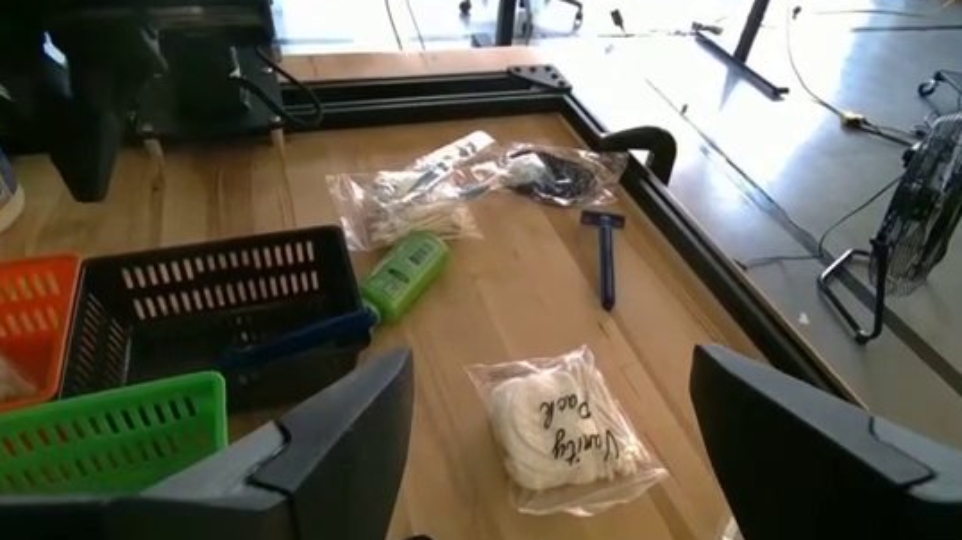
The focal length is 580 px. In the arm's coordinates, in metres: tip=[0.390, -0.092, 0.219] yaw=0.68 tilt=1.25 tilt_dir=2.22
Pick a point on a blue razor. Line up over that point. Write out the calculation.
Blue razor: at (605, 253)
Spot straight below the gripper: below the picture
Gap right in the picture ≈ 0.085 m
Gap up in the picture ≈ 0.301 m
Picture right, in the arm's axes = (cos(yaw), sin(yaw)) = (cos(0.68), sin(0.68)) = (0.778, 0.629)
Picture up, in the arm's axes = (-sin(yaw), cos(yaw)) = (-0.629, 0.778)
Move = gap right × picture right + gap up × picture up = 0.085 × (0.778, 0.629) + 0.301 × (-0.629, 0.778) = (-0.123, 0.288) m
Target = tip + move = (0.390, -0.092) + (-0.123, 0.288) = (0.267, 0.196) m
Distance to move = √((-0.123)² + 0.288²) = 0.313 m
Lined up before the move (within 0.02 m)? 0.313 ≥ 0.02, so no
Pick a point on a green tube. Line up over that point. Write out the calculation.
Green tube: at (403, 276)
Spot straight below the gripper: below the picture
Gap right in the picture ≈ -0.070 m
Gap up in the picture ≈ 0.241 m
Picture right, in the arm's axes = (cos(yaw), sin(yaw)) = (cos(0.68), sin(0.68)) = (0.778, 0.629)
Picture up, in the arm's axes = (-sin(yaw), cos(yaw)) = (-0.629, 0.778)
Move = gap right × picture right + gap up × picture up = -0.070 × (0.778, 0.629) + 0.241 × (-0.629, 0.778) = (-0.206, 0.143) m
Target = tip + move = (0.390, -0.092) + (-0.206, 0.143) = (0.184, 0.051) m
Distance to move = √((-0.206)² + 0.143²) = 0.251 m
Lined up before the move (within 0.02 m)? 0.251 ≥ 0.02, so no
